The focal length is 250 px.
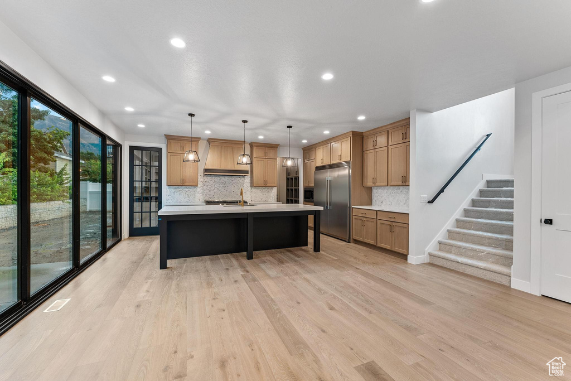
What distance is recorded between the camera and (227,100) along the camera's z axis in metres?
3.78

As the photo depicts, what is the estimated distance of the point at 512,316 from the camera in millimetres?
2434

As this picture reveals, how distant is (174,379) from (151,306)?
1.19 meters

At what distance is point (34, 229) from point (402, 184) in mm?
5217

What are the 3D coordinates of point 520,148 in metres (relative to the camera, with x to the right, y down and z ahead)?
(2.92, -0.53, 3.12)

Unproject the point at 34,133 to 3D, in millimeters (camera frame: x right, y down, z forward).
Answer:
(-2589, -592, 2586)

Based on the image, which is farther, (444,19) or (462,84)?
(462,84)

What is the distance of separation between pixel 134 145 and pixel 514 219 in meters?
7.28

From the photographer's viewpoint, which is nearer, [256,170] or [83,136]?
[83,136]

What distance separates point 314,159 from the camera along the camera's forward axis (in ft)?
23.5

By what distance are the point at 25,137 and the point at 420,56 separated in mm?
3908

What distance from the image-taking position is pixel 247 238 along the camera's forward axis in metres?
4.38

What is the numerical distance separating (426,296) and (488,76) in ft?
8.72

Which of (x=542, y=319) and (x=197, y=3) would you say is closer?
(x=197, y=3)

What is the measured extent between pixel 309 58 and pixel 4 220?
10.3 feet

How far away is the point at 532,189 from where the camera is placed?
2.99m

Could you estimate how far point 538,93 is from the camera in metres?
2.94

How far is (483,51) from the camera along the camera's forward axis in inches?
95.0

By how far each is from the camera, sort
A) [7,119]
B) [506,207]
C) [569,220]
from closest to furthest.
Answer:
[7,119]
[569,220]
[506,207]

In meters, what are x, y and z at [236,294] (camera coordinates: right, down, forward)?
(-0.56, 1.20, 2.89)

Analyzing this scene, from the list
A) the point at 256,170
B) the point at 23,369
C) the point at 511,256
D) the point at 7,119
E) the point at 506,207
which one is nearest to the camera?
the point at 23,369

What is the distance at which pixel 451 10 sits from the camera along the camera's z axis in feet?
6.10

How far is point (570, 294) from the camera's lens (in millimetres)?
2699
